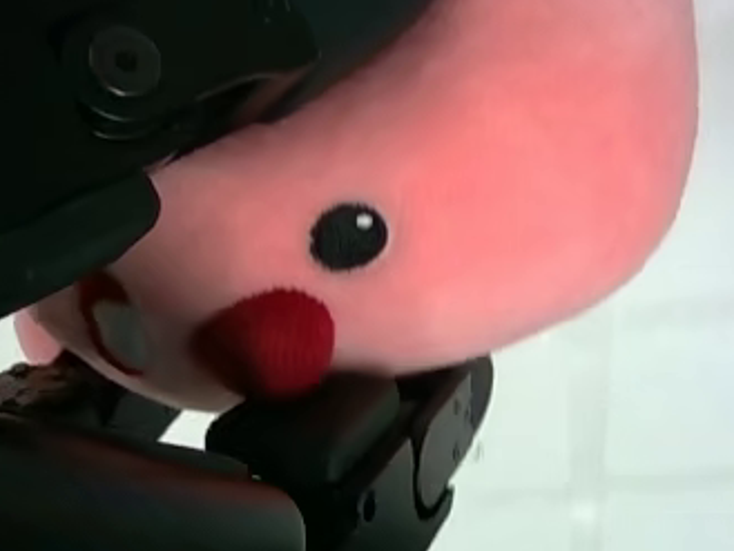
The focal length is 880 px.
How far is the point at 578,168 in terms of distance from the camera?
0.385ft

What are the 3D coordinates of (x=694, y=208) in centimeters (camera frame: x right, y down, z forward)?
(7.9, -1.6, 21.6)

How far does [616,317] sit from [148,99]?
0.613 ft

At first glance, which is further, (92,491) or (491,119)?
(491,119)

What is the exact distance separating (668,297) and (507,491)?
0.10 m

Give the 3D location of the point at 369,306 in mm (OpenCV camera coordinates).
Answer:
(0, 4, 110)

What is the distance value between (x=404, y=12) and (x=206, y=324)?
0.04 m

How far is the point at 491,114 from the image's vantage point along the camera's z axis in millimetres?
112

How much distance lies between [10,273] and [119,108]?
0.66 inches

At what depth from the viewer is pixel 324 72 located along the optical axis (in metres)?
0.09

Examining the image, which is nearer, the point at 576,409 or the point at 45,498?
the point at 45,498

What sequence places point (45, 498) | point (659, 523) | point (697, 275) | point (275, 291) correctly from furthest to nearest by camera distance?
point (659, 523) > point (697, 275) > point (275, 291) > point (45, 498)

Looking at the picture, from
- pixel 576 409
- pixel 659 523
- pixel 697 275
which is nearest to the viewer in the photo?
pixel 697 275

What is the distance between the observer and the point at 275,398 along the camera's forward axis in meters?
0.11

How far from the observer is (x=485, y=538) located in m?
0.32

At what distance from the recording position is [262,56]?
83 mm

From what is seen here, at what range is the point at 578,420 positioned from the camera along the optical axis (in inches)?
10.68

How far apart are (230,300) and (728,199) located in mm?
153

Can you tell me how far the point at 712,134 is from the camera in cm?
20.2

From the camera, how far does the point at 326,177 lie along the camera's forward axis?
0.11 meters

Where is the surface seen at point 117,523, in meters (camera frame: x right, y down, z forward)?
(-0.020, 0.020, 0.069)

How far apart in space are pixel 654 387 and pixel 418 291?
0.559 ft

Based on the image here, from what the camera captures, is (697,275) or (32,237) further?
(697,275)
